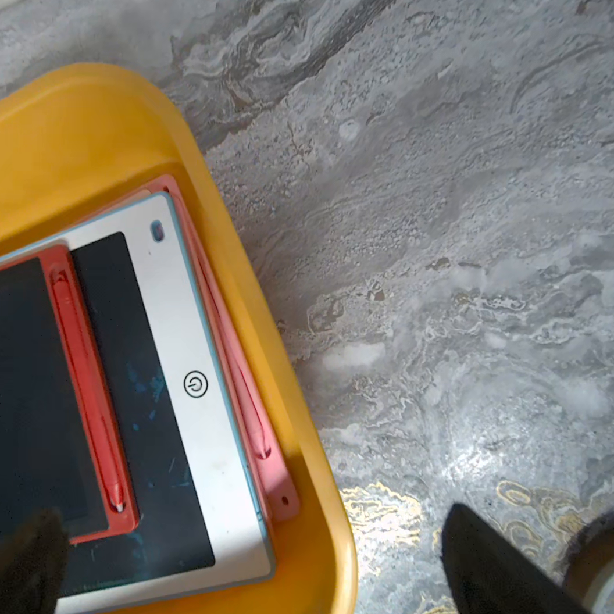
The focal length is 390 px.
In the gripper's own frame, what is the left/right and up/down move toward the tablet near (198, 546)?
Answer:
left by 0.031 m, down by 0.096 m
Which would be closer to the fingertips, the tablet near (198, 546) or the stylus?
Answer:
the tablet
